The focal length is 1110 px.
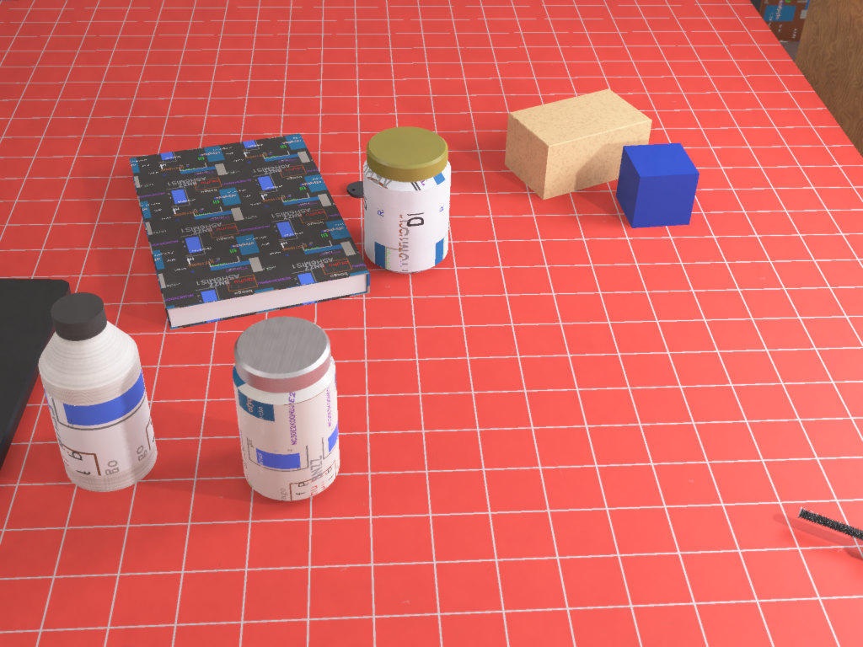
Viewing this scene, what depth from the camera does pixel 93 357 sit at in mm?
651

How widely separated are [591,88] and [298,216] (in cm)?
39.4

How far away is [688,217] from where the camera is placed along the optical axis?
955 mm

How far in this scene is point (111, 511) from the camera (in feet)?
2.274

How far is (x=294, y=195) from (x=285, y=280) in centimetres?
12.3

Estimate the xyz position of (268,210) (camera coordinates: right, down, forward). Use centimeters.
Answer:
(-13.6, -9.5, 92.6)

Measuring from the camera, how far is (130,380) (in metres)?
0.669

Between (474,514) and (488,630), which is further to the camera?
(474,514)

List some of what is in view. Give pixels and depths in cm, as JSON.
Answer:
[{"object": "box", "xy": [573, 141], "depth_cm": 96.1}, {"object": "jar", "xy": [286, 408], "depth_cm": 64.6}]

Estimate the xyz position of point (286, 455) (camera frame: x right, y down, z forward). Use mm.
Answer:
(-88, 80, 670)

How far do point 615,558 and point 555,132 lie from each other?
16.87 inches

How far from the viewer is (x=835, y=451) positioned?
749mm

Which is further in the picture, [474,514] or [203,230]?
[203,230]

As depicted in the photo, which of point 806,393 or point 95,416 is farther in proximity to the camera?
point 806,393

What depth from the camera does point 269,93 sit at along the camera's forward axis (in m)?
1.132

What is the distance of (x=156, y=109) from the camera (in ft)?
3.609

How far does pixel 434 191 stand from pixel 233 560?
0.328 meters

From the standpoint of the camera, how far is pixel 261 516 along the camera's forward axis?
69.3 centimetres
